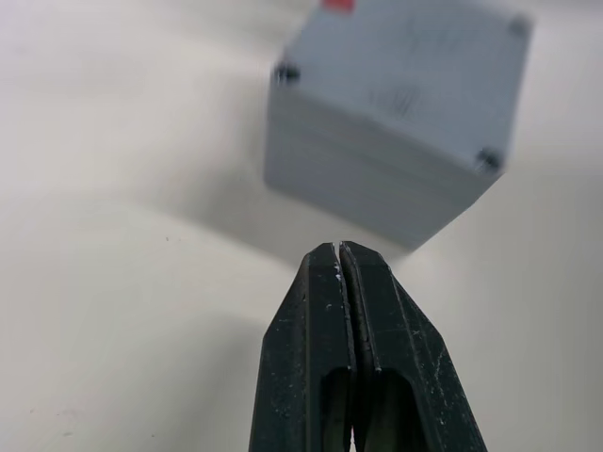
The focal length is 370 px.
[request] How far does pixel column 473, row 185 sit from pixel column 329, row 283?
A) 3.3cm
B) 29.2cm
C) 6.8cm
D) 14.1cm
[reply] C)
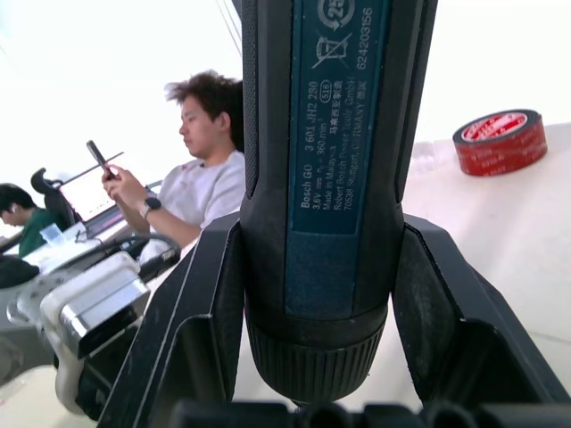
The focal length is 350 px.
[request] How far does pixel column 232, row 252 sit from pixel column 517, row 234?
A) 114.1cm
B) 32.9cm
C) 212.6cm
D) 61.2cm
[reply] B)
